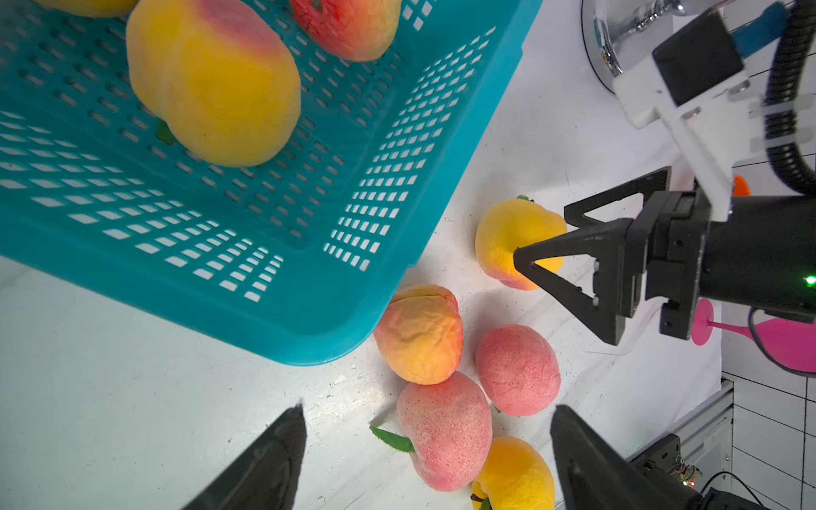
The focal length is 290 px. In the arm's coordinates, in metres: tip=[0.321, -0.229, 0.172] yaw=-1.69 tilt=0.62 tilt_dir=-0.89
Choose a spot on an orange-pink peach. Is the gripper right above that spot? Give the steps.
Orange-pink peach: pixel (443, 413)
Spot straight below the gripper: (337, 315)
Gap right in the picture ~ 0.063 m
Gap up in the picture ~ -0.060 m
Picture right, in the arm's axes = (cos(yaw), sin(yaw)) = (cos(-1.69), sin(-1.69)) = (-0.119, -0.993)
Picture up, in the arm's axes = (-sin(yaw), cos(yaw)) = (0.993, -0.119)
Move = gap right * picture right + gap up * picture up = 0.063 * (-0.119, -0.993) + (-0.060) * (0.993, -0.119) = (-0.067, -0.055) m
Target = tip + move = (0.321, -0.229) + (-0.067, -0.055) = (0.254, -0.284) m
Length of the move = sqrt((-0.067)**2 + (-0.055)**2) = 0.087 m
Lined up (within 0.02 m)? 0.087 >= 0.02, so no
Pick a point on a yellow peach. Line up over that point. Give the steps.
Yellow peach: pixel (213, 69)
Spot straight below the gripper: (337, 315)
Gap right in the picture ~ -0.067 m
Gap up in the picture ~ 0.130 m
Picture right, in the arm's axes = (cos(yaw), sin(yaw)) = (cos(-1.69), sin(-1.69)) = (-0.119, -0.993)
Picture up, in the arm's axes = (-sin(yaw), cos(yaw)) = (0.993, -0.119)
Move = gap right * picture right + gap up * picture up = -0.067 * (-0.119, -0.993) + 0.130 * (0.993, -0.119) = (0.137, 0.051) m
Target = tip + move = (0.321, -0.229) + (0.137, 0.051) = (0.458, -0.178) m
Length of the move = sqrt(0.137**2 + 0.051**2) = 0.146 m
Lined up to begin with (within 0.02 m)? 0.146 >= 0.02, so no
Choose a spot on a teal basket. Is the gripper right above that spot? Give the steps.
Teal basket: pixel (270, 253)
Spot straight below the gripper: (337, 315)
Gap right in the picture ~ -0.047 m
Gap up in the picture ~ 0.049 m
Picture right, in the arm's axes = (cos(yaw), sin(yaw)) = (cos(-1.69), sin(-1.69)) = (-0.119, -0.993)
Picture up, in the arm's axes = (-sin(yaw), cos(yaw)) = (0.993, -0.119)
Move = gap right * picture right + gap up * picture up = -0.047 * (-0.119, -0.993) + 0.049 * (0.993, -0.119) = (0.054, 0.041) m
Target = tip + move = (0.321, -0.229) + (0.054, 0.041) = (0.375, -0.188) m
Length of the move = sqrt(0.054**2 + 0.041**2) = 0.068 m
Lined up (within 0.02 m)? 0.068 >= 0.02, so no
